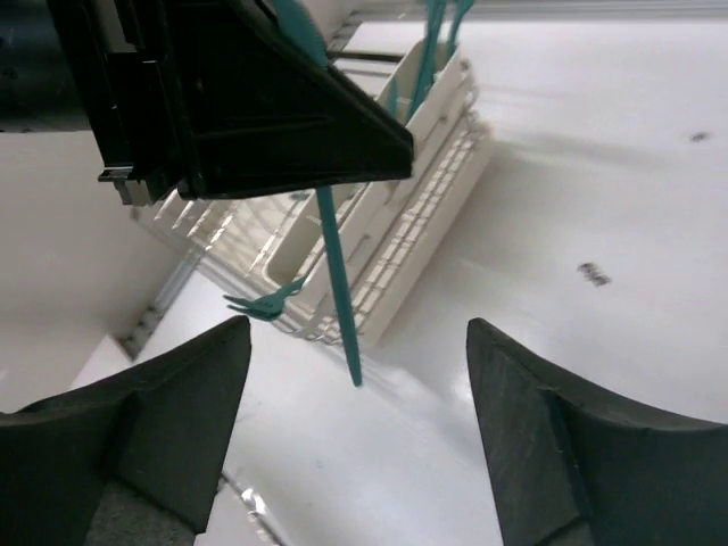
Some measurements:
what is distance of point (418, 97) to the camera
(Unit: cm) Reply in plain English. Along the camera's viewing axis, point (418, 97) is 36.5 cm out.
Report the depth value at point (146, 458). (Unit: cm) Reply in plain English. Point (146, 458) appears at a camera distance of 8.2 cm.
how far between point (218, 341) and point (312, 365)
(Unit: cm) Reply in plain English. The real-world distance between point (218, 341) and point (312, 365) is approximately 42.5 cm.
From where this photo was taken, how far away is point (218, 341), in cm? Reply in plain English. The distance between the lens and point (218, 341) is 11.8 cm.
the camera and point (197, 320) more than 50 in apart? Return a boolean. false
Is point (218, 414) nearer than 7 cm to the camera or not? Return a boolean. false
